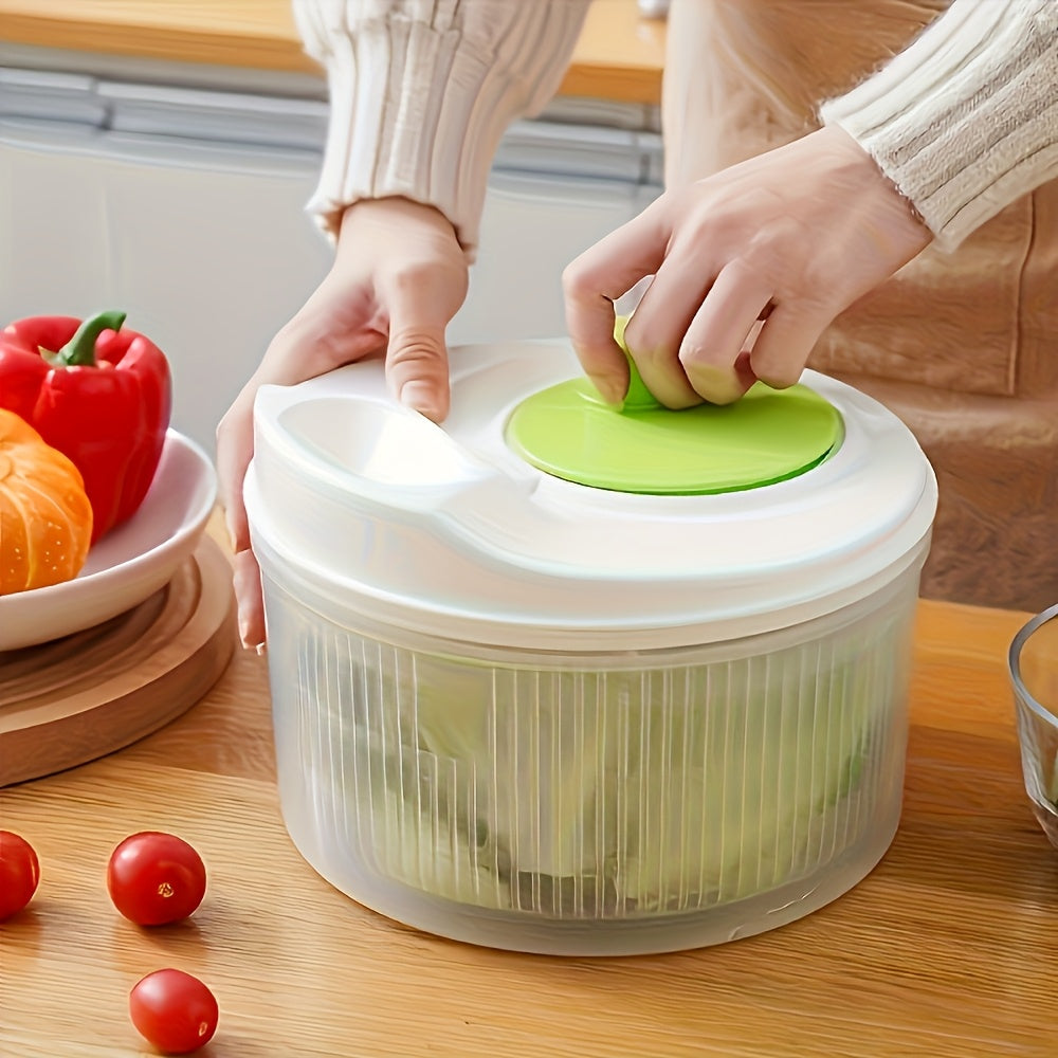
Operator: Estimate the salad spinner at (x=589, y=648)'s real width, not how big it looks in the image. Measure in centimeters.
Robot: 21 centimeters or so.
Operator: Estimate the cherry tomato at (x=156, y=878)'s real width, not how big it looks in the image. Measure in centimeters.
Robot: 3 centimeters or so.
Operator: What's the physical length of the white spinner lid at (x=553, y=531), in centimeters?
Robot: Best guess, 22 centimeters.
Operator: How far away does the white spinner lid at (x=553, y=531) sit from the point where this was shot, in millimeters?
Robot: About 732 millimeters.
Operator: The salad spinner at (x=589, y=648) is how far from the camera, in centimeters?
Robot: Around 72 centimeters.
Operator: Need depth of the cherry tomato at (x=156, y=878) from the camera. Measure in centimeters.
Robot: Its depth is about 76 centimeters.
